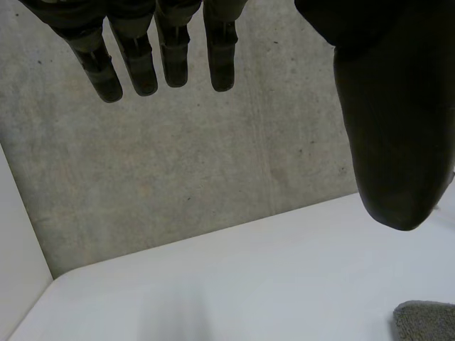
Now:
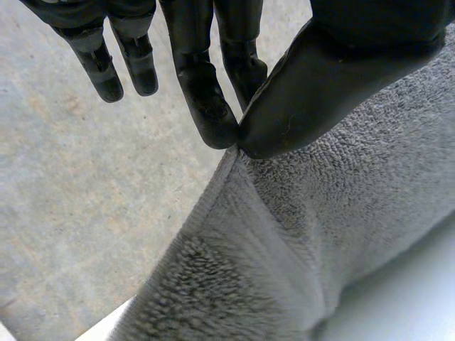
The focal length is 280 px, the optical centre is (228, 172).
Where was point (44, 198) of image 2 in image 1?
[93, 147]
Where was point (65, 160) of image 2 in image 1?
[119, 121]
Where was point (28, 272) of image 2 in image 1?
[63, 201]
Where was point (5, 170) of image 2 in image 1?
[70, 114]
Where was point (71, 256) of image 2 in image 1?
[99, 202]
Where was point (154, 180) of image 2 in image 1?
[187, 163]
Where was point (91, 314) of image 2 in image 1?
[100, 252]
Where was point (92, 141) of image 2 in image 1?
[146, 112]
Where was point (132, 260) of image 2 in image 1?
[146, 223]
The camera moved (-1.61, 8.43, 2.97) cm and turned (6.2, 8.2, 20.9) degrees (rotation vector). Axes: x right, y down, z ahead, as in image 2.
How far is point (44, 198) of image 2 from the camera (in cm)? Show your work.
Match in image 1: (93, 147)
Lens distortion: small
With the camera's turn undone = (93, 147) rotated by (-6.2, -8.2, -20.9) degrees = (45, 238)
Parallax in y = 238 − 198 = 40 px
Pixels from centre = 238 − 172 = 66 px
Depth = (focal length × move down − pixels from centre × move ahead) / parallax = (280 × 8.43 − 66 × 2.97) / 40 = (2360.4 − 196.02) / 40 = 2164.38 / 40 = 54.1 cm
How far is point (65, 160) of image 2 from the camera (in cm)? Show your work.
Match in image 1: (119, 121)
Lens distortion: small
With the camera's turn undone = (119, 121) rotated by (-6.2, -8.2, -20.9) degrees = (65, 201)
Parallax in y = 201 − 160 = 41 px
Pixels from centre = 201 − 172 = 29 px
Depth = (focal length × move down − pixels from centre × move ahead) / parallax = (280 × 8.43 − 29 × 2.97) / 41 = (2360.4 − 86.13) / 41 = 2274.27 / 41 = 55.5 cm
